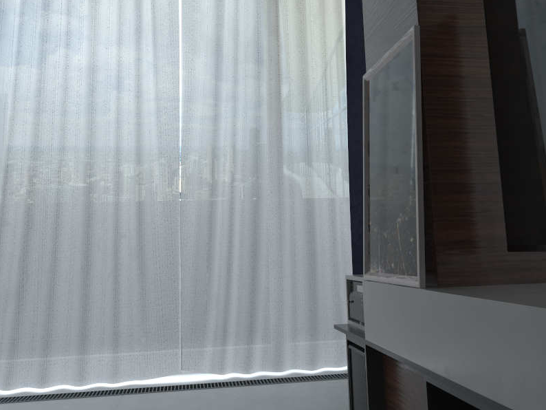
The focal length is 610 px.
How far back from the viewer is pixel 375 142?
197 centimetres

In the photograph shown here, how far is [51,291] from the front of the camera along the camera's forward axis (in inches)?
119

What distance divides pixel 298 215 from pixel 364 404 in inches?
52.6

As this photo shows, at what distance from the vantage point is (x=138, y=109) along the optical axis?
3118mm

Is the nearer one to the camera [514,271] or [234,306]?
[514,271]

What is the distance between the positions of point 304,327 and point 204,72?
1.45 metres

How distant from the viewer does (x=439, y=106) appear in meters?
1.61

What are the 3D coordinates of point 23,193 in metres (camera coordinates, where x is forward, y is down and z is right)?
(3.07, -0.06, -1.24)

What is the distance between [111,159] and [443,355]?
2.20 m

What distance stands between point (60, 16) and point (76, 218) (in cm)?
108

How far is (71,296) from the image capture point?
10.1ft

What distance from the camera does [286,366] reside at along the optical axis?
10.4 ft

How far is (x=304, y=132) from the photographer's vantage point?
324cm

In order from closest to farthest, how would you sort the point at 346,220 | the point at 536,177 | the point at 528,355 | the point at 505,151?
the point at 528,355 → the point at 536,177 → the point at 505,151 → the point at 346,220

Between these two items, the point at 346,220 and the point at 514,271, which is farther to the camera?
the point at 346,220

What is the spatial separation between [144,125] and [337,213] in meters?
1.13

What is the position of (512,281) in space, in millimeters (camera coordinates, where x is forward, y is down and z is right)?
(1600, 199, 625)

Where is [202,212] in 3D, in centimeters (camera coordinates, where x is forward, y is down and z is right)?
(319, 3, -36)

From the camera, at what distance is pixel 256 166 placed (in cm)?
320

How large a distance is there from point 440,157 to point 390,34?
49 cm

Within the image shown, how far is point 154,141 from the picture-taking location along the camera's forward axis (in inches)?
125

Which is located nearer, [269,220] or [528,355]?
[528,355]

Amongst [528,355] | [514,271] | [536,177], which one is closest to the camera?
[528,355]
